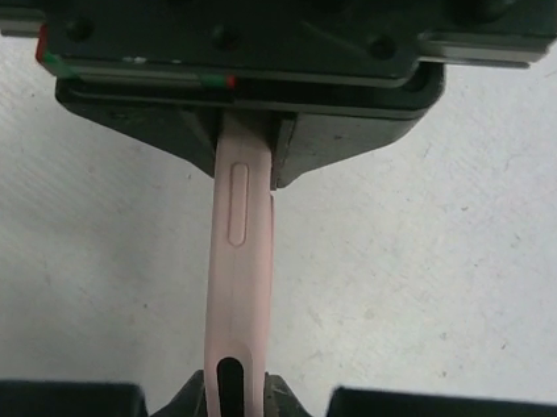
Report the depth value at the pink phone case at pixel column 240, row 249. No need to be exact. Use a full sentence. The pink phone case at pixel column 240, row 249 has a depth from the camera of 9 centimetres.
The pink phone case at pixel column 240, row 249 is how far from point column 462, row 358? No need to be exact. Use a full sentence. The actual distance between point column 462, row 358 and the pink phone case at pixel column 240, row 249 is close to 22 centimetres.
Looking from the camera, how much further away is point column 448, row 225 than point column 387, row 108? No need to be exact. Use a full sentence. The range offset of point column 448, row 225 beyond point column 387, row 108 is 20 centimetres.
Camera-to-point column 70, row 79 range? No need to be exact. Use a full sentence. From the viewpoint of this photo, point column 70, row 79 is 7 centimetres away.
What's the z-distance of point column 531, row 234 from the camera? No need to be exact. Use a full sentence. In camera coordinates, point column 531, row 234 has a depth of 29 centimetres.
